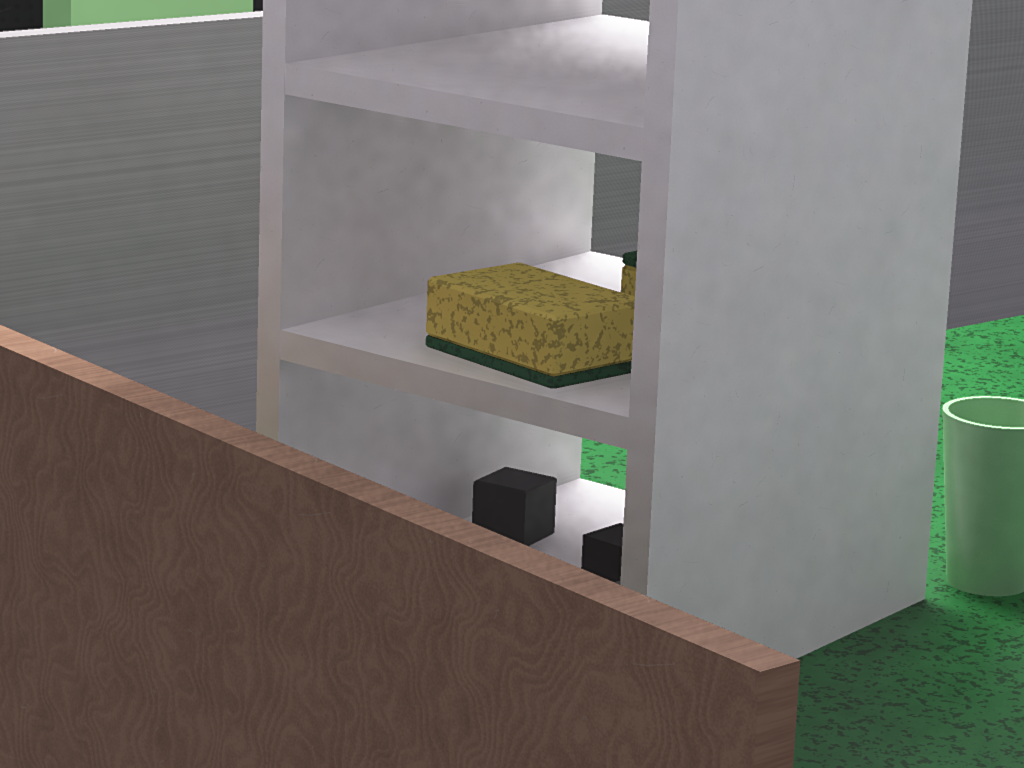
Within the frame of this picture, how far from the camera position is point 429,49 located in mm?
1577

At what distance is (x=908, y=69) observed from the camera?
1.530m

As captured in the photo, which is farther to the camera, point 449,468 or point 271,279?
point 449,468

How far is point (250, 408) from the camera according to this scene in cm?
209.6

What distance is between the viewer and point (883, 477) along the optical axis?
5.227ft

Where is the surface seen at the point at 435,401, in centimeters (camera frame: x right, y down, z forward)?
(-4.3, 1.0, 167.0)

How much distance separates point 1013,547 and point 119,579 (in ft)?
1.749

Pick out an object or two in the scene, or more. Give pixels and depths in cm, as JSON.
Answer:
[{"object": "block", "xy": [516, 504], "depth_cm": 165.8}]

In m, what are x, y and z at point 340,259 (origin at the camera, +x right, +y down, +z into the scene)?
(-0.091, -0.066, 1.581)

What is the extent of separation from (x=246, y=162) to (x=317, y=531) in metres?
0.822

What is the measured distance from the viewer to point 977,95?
2515mm

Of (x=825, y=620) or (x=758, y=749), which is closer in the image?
(x=758, y=749)

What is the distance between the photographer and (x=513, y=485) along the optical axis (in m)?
1.662

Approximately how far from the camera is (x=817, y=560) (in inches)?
61.24

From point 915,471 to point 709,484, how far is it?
20.2 cm

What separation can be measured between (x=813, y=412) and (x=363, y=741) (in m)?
0.371

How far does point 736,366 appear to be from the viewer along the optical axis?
1457 mm
